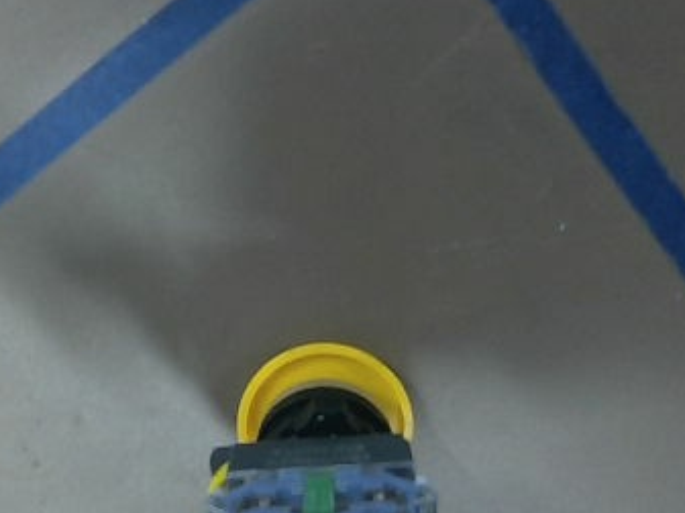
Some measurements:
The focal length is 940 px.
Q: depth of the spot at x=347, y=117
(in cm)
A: About 19.7 centimeters.
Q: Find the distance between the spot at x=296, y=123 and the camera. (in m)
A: Approximately 0.196 meters.
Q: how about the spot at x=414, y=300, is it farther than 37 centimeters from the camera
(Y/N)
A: N
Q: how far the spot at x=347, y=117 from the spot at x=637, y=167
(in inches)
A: I'd say 2.4 inches.
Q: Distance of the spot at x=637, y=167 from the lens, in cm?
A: It's 20.4 centimeters away.
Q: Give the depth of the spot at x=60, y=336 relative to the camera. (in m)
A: That's 0.202 meters.
